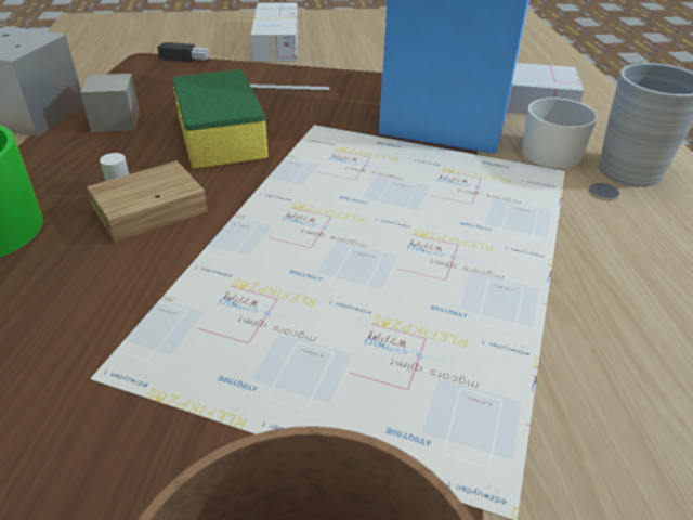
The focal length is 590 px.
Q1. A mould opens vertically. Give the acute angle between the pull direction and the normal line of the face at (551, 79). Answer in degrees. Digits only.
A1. 0

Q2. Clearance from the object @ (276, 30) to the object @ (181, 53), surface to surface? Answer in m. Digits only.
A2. 0.045

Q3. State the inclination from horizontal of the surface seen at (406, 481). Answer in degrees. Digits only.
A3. 90

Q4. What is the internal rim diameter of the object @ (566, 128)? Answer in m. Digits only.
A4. 0.049

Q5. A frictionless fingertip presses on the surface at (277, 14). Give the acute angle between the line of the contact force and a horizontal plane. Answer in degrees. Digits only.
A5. 90

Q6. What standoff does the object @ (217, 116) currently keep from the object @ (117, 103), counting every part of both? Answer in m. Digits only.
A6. 0.036

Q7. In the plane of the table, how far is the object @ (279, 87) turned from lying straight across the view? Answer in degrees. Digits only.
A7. 2

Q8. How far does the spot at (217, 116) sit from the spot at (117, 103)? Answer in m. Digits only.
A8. 0.104

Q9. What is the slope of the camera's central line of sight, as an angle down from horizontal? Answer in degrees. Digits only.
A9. 39

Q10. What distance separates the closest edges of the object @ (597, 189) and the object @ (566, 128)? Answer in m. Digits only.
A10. 0.028

